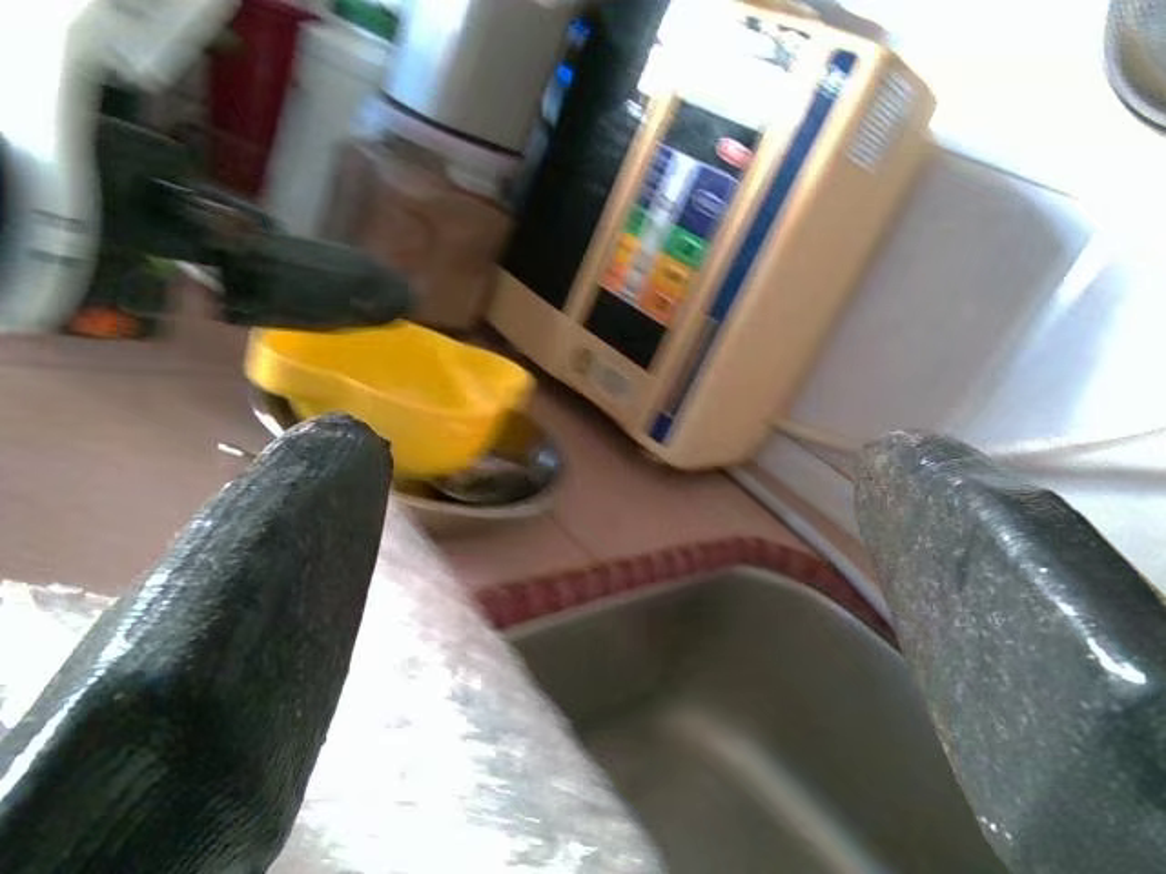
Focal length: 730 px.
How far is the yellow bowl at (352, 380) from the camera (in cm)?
32.9
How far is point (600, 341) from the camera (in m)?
0.507
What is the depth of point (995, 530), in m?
0.069
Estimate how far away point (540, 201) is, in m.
0.550
